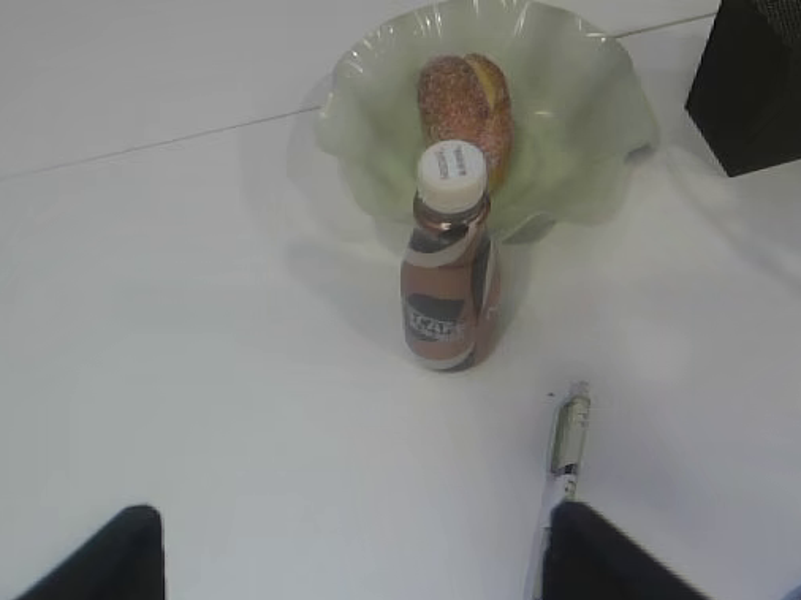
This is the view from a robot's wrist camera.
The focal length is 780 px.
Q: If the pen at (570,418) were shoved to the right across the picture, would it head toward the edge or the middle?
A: The edge
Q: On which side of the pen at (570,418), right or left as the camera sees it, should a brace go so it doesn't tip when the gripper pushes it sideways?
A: Right
